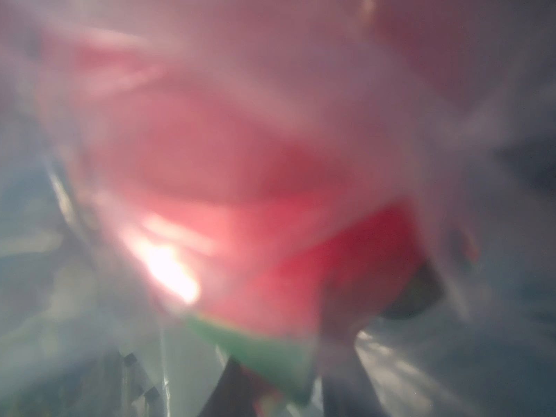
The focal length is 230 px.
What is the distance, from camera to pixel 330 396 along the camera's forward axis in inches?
3.20

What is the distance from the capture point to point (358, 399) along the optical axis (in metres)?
0.060

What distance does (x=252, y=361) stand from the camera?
72mm

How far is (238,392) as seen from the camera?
6.2 cm

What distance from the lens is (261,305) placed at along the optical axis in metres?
0.087

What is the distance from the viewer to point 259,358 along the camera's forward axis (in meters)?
0.086
